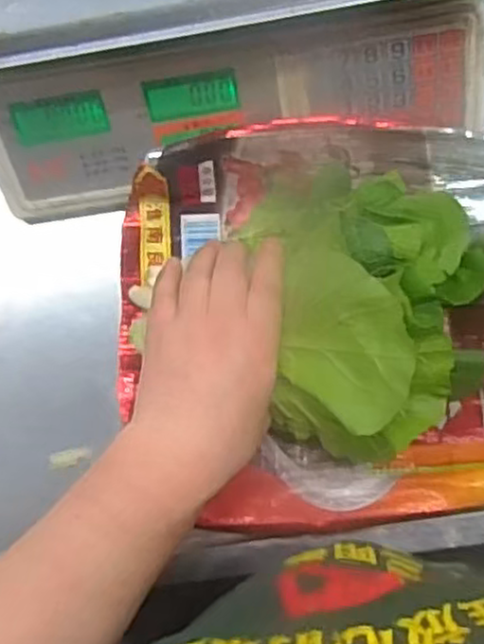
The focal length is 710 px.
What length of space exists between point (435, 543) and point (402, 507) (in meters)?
0.030

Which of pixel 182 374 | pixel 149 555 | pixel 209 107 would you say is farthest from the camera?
pixel 209 107

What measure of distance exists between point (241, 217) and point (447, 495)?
0.732ft

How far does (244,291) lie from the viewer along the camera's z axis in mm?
421

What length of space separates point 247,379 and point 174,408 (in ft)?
0.139

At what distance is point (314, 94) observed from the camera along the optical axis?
438 mm

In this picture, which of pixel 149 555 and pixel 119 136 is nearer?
pixel 149 555

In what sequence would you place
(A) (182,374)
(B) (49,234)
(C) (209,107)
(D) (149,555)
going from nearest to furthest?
(D) (149,555), (A) (182,374), (C) (209,107), (B) (49,234)

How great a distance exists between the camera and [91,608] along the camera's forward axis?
0.337 m

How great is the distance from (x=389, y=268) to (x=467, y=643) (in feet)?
0.716

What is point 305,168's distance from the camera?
1.524 feet

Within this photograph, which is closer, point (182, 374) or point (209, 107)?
point (182, 374)

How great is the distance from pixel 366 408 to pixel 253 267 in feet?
0.358

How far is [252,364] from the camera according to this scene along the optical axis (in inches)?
15.81

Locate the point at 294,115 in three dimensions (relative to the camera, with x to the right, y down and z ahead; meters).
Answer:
(0.034, -0.134, 0.448)

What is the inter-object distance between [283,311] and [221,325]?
40 millimetres

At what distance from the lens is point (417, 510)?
44.3 cm

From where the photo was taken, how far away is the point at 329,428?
411 mm

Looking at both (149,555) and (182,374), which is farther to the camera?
(182,374)

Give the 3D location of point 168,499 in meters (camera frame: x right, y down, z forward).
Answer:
(-0.036, 0.086, 0.365)

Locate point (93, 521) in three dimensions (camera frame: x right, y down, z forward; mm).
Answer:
(-70, 93, 355)

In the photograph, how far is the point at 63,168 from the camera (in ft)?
1.531

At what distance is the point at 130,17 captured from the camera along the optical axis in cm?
40.4
